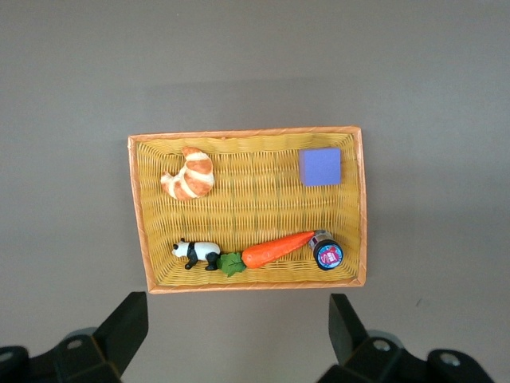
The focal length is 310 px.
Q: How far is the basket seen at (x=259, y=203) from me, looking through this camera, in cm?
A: About 59.4 cm.
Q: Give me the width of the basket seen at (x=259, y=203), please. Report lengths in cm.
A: About 27.8 cm.
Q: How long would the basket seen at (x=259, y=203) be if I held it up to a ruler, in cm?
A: About 39.8 cm.
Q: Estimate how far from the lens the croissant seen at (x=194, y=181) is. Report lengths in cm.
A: About 54.0 cm.
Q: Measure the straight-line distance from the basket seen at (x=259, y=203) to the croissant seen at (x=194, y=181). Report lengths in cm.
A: About 13.2 cm.
